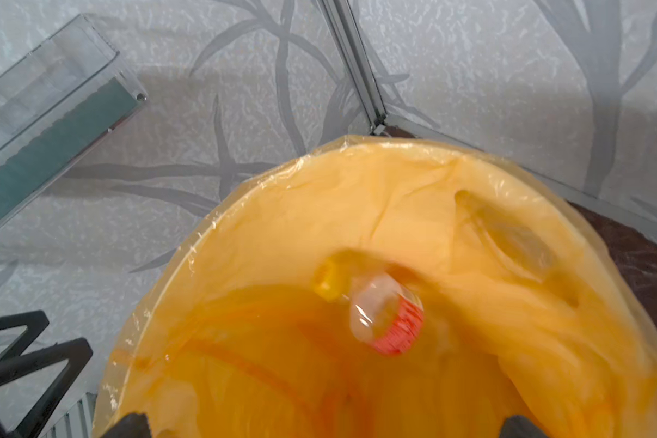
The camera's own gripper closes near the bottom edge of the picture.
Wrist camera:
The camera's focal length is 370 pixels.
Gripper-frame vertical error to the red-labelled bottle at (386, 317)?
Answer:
Down 129mm.
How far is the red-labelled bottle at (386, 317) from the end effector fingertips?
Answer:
About 238mm.
